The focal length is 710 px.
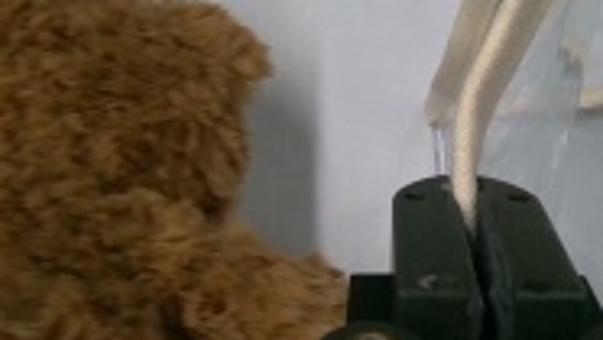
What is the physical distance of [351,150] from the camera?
31.3 centimetres

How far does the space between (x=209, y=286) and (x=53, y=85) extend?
7.4 centimetres

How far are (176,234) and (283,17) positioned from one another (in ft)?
0.548

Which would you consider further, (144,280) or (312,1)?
(312,1)

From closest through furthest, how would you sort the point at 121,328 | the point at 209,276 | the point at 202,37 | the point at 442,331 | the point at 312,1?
the point at 442,331 → the point at 121,328 → the point at 209,276 → the point at 202,37 → the point at 312,1

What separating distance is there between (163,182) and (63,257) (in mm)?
47

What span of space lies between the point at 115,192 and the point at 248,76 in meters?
0.077

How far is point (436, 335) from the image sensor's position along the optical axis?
7.5 cm

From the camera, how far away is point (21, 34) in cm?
21.7

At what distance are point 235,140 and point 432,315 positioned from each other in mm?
180

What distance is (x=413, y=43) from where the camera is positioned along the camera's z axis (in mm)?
327

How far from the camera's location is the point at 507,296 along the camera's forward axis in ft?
0.246

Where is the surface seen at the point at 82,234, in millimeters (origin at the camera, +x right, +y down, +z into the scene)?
(-57, 17, 192)

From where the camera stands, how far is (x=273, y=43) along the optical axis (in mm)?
340

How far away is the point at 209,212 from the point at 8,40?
3.11 inches

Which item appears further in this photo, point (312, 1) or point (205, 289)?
point (312, 1)

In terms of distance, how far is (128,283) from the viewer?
193mm

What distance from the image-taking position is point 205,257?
7.98 inches

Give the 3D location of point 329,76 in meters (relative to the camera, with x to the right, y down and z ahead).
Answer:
(0.014, -0.044, 0.328)

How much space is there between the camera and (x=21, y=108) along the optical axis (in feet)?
0.690

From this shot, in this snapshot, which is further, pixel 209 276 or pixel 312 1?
pixel 312 1

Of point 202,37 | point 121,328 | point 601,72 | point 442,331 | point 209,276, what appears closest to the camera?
point 442,331

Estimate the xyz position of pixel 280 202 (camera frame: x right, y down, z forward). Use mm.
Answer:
(-8, 14, 310)
